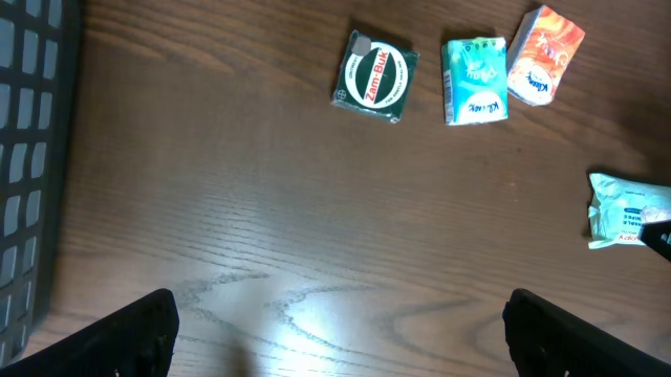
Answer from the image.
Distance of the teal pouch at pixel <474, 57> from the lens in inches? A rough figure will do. 12 in
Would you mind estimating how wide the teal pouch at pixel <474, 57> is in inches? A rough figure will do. 2 in
